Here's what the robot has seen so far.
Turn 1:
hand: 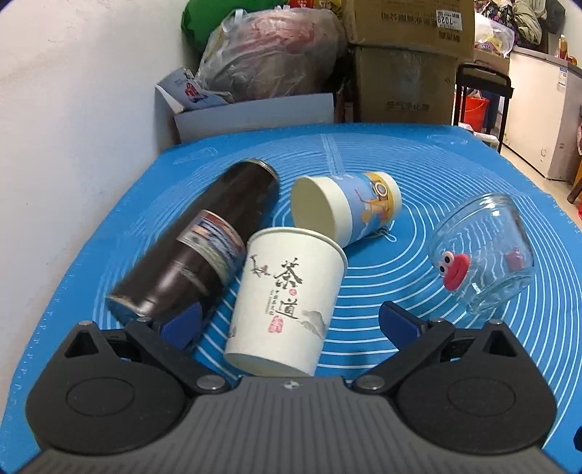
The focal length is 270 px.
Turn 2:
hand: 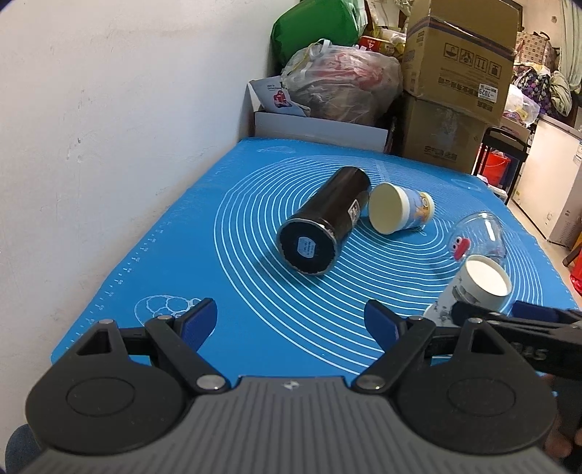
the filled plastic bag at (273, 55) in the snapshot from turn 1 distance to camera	49.5 cm
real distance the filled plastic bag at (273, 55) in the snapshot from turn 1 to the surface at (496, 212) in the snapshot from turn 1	55.0 cm
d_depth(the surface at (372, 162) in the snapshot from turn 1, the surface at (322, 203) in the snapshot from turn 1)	17.4 cm
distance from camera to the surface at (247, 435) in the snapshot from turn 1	4.2 cm
